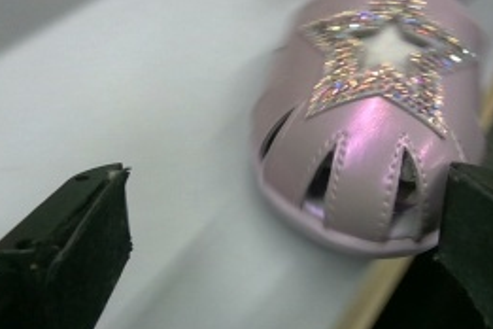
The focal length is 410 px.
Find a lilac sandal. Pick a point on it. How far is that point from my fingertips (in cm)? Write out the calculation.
Where the fingertips would meet: pixel (287, 182), depth: about 11.4 cm
Lilac sandal: pixel (365, 112), depth: about 10.5 cm
Ahead = object depth - fingertip depth = 10.5 - 11.4 = -0.9 cm
Right of the fingertips: about 1.9 cm
Down from the fingertips: about -1.8 cm
Straight-line distance = sqrt(ahead^2 + right^2 + down^2) = sqrt((-0.9)^2 + 1.9^2 + (-1.8)^2) = 2.8 cm
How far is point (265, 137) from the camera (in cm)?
11.9
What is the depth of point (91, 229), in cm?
7.5
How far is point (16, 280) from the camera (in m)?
0.06
